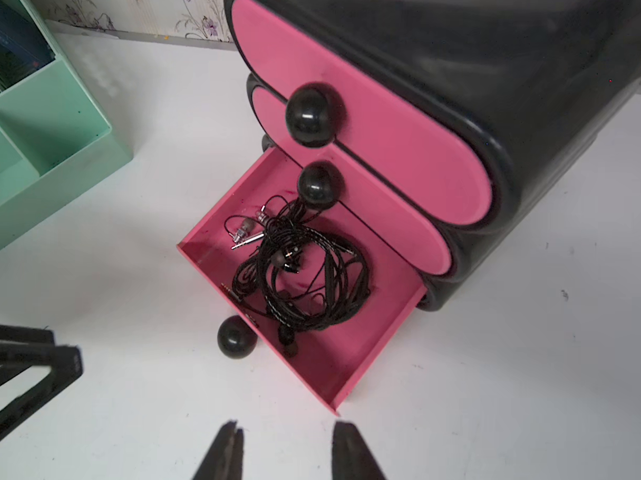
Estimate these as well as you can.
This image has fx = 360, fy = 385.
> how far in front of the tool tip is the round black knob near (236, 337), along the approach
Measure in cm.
Around 14.3 centimeters forward.
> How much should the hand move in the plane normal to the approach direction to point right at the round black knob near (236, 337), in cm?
The gripper should go 3.3 centimeters to the left and 9.0 centimeters down.
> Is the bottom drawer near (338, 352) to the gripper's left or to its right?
That's right.
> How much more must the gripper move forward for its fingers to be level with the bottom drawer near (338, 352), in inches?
Roughly 5.8 inches ahead of the tips.
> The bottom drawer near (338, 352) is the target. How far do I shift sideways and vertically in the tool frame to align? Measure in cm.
Aligning the claw with the bottom drawer near (338, 352) in the gripper's frame takes 4.4 centimeters to the right and 10.8 centimeters down.
